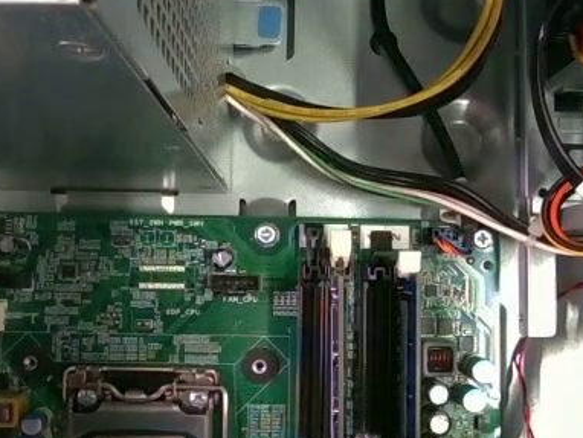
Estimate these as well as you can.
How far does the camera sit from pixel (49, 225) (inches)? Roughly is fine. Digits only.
8
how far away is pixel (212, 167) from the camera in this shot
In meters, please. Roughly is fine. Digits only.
0.17
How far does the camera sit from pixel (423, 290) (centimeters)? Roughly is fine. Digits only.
20
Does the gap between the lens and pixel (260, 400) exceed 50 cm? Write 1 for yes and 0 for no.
0
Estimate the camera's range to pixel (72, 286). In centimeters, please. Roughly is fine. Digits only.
20
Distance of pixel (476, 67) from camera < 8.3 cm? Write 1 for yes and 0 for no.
0
